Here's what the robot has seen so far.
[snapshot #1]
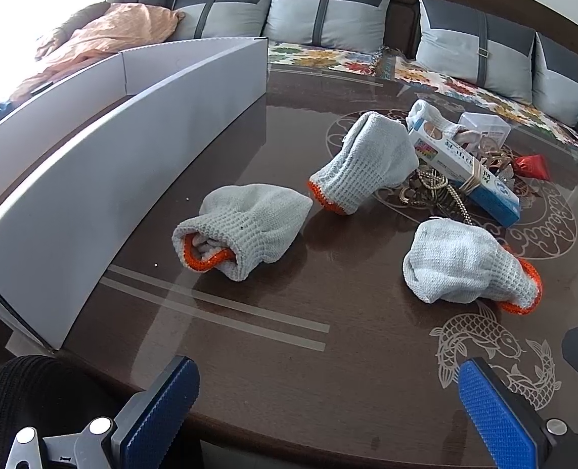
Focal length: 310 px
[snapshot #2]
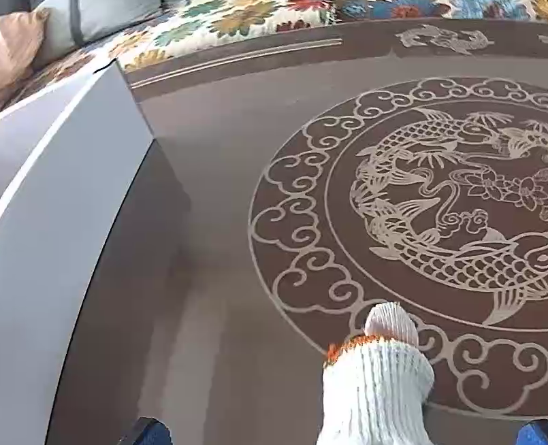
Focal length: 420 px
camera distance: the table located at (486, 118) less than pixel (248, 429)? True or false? false
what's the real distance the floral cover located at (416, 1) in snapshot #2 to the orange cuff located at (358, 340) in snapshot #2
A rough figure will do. roughly 80 cm
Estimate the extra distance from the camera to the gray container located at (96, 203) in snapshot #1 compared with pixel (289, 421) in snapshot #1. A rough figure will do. roughly 5 cm
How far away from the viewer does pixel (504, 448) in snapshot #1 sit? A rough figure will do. roughly 6 cm
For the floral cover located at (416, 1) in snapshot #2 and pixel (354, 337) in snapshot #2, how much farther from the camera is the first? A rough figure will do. roughly 52 cm
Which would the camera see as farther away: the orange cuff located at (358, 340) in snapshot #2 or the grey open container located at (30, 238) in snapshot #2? the grey open container
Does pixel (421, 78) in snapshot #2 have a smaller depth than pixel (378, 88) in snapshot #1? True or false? true
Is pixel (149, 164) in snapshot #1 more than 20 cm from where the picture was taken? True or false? true
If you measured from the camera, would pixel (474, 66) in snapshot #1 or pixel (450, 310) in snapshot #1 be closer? pixel (450, 310) in snapshot #1
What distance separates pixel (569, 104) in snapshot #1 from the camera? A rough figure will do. roughly 90 cm
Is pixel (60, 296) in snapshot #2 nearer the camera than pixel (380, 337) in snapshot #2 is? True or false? false
